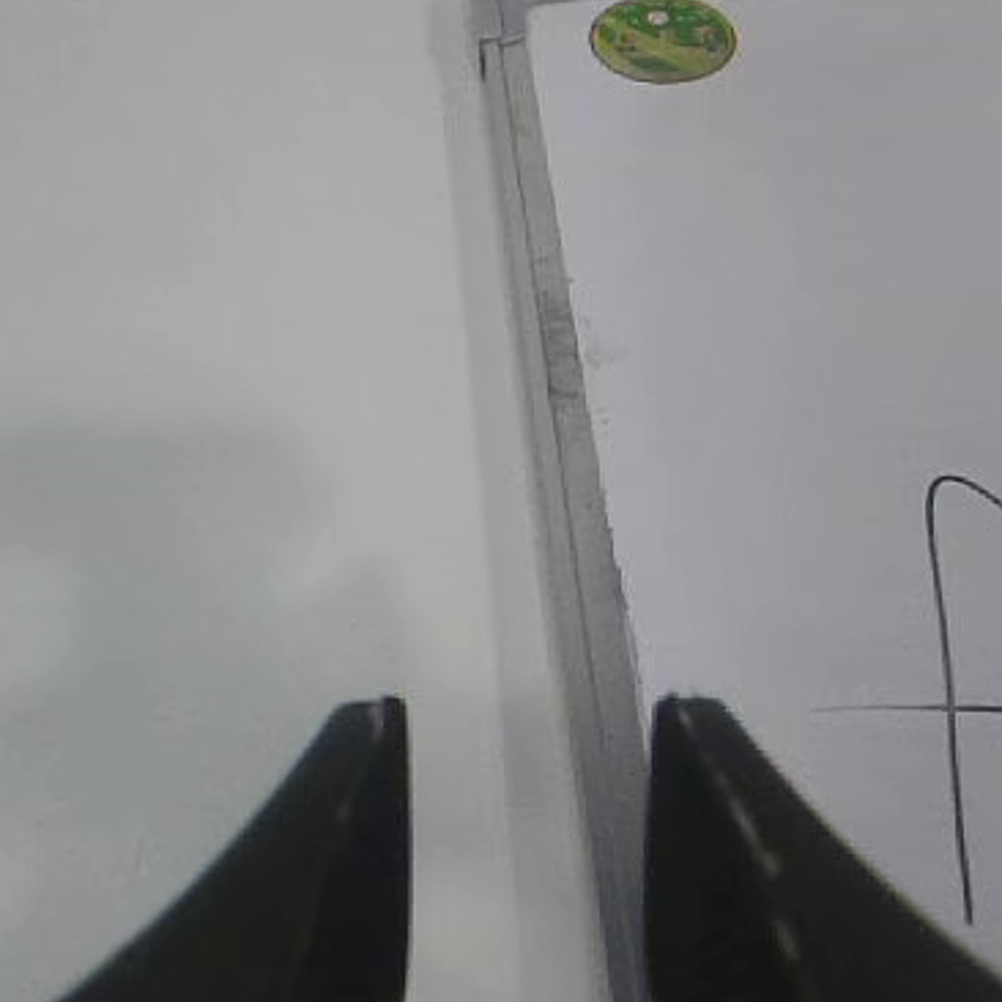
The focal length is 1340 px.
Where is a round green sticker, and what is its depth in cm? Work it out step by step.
Position in the image: (663, 34)
Opposite edges: (589, 38), (737, 38)
Span in the image = 737 - 589 = 148 px
Actual span: about 5.7 cm
Distance = focal length * actual span / span in the image = 1340 * 5.7 / 148 = 51.6 cm
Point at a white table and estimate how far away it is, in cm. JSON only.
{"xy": [97, 376], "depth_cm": 41.7}
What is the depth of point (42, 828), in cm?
32.5
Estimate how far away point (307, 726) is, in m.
0.341
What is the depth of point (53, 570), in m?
0.371
